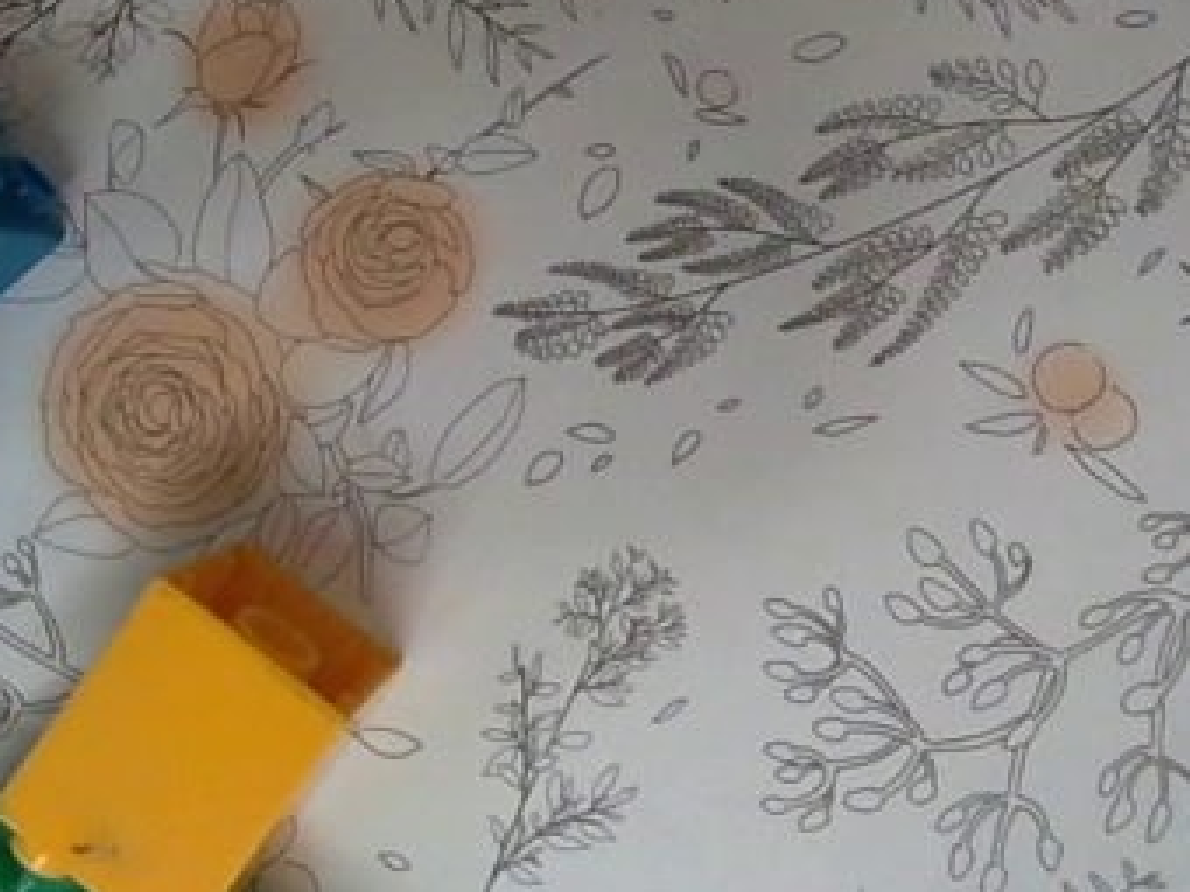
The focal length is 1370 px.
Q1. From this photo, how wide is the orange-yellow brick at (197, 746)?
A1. Roughly 32 mm.

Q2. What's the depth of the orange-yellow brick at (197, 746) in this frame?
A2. It's roughly 175 mm from the lens.

